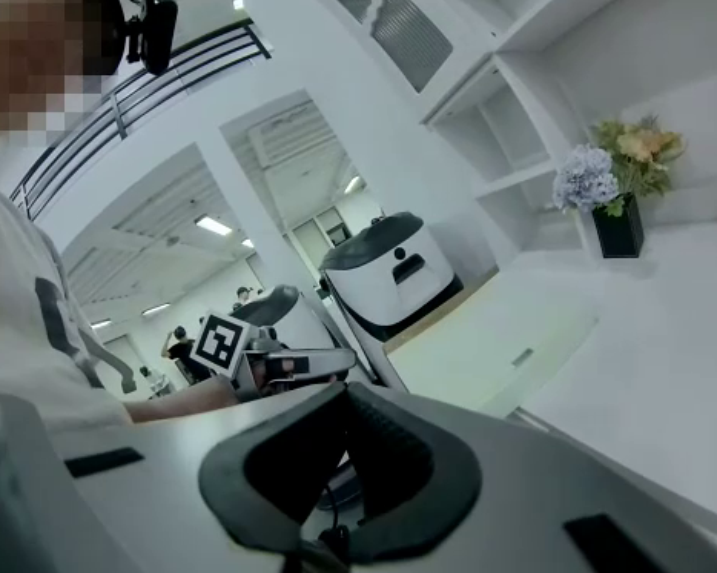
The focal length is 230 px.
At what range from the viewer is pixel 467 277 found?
1228 millimetres

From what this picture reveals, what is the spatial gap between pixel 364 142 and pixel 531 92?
1.214 meters

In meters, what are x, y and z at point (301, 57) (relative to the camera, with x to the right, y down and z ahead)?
(-0.406, -1.696, 1.251)

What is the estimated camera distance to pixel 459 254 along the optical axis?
3.867ft

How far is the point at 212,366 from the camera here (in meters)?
0.227

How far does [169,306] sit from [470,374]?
5736 mm

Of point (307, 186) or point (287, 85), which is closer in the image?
point (287, 85)

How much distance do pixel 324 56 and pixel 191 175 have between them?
1970mm

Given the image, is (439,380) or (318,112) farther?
(318,112)

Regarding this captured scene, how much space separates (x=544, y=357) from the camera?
295mm

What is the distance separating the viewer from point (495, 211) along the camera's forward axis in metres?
0.612

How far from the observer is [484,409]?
0.273m

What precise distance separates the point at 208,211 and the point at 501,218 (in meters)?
3.699

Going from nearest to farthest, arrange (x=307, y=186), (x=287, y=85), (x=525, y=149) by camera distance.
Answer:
(x=525, y=149) < (x=287, y=85) < (x=307, y=186)

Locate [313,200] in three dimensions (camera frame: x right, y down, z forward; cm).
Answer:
(-79.8, -154.9, 397.7)

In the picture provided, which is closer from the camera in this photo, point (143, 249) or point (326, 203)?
point (143, 249)

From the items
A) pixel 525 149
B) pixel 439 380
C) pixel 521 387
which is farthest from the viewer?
pixel 525 149

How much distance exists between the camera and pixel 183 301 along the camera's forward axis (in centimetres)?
426.0

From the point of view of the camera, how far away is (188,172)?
1995 mm

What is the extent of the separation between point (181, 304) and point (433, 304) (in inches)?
206.73

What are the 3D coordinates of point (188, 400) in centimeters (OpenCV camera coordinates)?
(-22.8, 15.8, 25.6)

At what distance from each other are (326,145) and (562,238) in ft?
10.839

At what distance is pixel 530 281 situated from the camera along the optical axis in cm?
50.7
